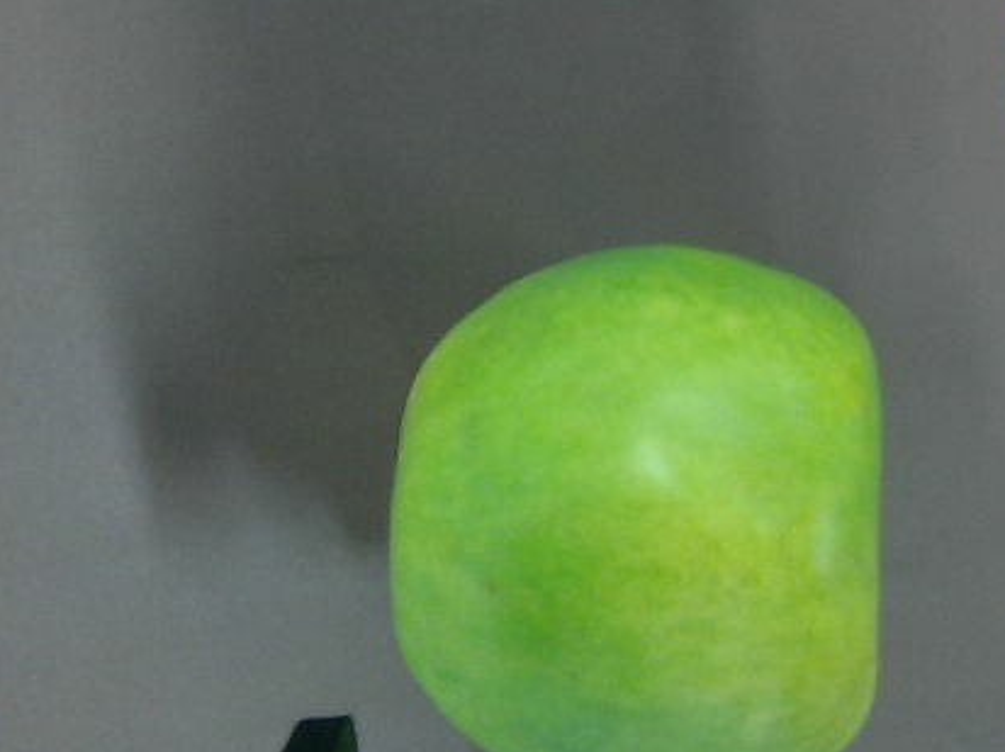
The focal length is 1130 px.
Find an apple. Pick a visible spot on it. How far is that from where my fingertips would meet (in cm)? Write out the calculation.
Where the fingertips would meet: pixel (695, 737), depth ≈ 16.0 cm
Apple: pixel (641, 461), depth ≈ 15.0 cm
Ahead = object depth - fingertip depth = 15.0 - 16.0 = -1.0 cm
Right of the fingertips ≈ -0.8 cm
Down from the fingertips ≈ -4.0 cm
Straight-line distance = √(ahead² + right² + down²) = √((-1.0)² + (-0.8)² + (-4.0)²) = 4.2 cm
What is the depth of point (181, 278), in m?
0.190
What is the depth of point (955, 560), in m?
0.222
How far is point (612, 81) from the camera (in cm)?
19.9
